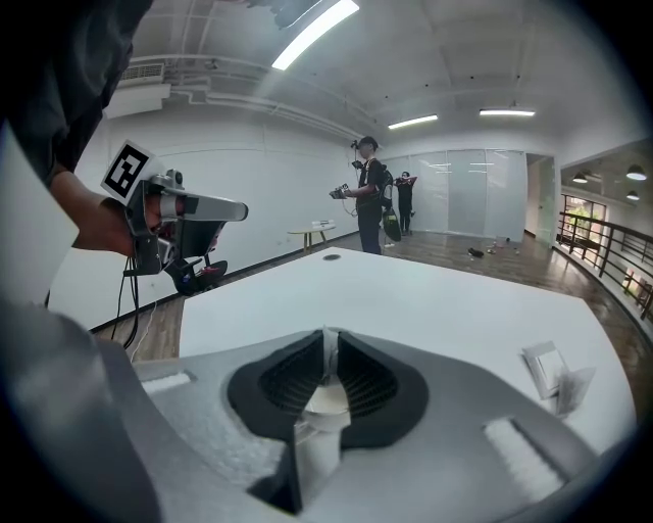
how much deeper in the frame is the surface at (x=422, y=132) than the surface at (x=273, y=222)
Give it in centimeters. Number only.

50

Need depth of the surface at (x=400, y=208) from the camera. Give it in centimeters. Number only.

374

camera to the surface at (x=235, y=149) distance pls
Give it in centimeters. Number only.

197

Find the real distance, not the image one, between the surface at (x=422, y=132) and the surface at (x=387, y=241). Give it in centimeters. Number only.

338

